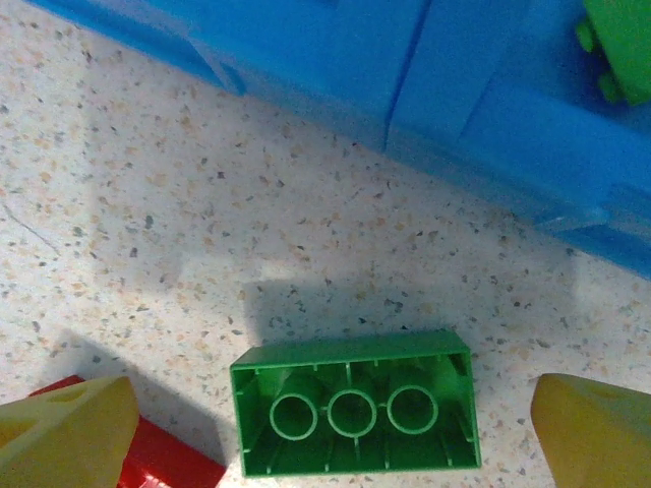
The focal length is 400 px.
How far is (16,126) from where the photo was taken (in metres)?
0.140

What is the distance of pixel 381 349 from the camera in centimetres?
11.0

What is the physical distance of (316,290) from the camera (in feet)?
0.419

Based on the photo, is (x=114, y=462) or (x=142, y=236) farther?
(x=142, y=236)

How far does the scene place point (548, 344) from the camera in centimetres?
12.0

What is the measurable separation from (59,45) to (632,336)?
20.9 centimetres

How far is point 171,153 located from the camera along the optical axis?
13.3 centimetres

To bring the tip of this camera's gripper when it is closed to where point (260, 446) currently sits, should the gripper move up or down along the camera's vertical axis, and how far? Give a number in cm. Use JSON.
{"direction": "down", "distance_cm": 2.3}

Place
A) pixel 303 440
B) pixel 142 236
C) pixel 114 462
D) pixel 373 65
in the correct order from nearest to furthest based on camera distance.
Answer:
pixel 373 65 < pixel 114 462 < pixel 303 440 < pixel 142 236

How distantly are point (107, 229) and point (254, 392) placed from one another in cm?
7.6

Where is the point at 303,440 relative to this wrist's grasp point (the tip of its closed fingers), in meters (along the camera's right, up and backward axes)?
(-0.008, -0.021, -0.021)

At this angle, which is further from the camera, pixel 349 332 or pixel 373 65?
pixel 349 332

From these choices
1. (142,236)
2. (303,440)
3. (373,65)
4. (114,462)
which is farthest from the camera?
(142,236)

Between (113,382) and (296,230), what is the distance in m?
0.066

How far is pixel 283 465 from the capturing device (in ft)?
0.357

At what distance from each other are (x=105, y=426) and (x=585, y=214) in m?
0.102

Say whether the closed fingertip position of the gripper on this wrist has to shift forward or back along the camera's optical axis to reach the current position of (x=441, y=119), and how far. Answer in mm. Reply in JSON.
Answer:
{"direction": "back", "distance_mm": 30}

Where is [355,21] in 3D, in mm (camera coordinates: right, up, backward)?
(5, 37, -64)

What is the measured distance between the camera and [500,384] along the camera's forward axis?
12.1 centimetres

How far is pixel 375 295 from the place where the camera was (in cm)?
12.6

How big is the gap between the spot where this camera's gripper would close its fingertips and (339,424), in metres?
0.018

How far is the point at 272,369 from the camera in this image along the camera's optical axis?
12.2 cm

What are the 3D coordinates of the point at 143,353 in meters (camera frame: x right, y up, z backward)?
(-0.063, -0.036, -0.135)

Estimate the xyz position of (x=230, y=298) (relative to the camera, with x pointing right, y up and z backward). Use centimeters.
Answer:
(-3.2, -1.7, -13.1)

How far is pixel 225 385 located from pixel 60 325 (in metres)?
0.063

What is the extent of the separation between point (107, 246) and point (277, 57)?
3.87 inches
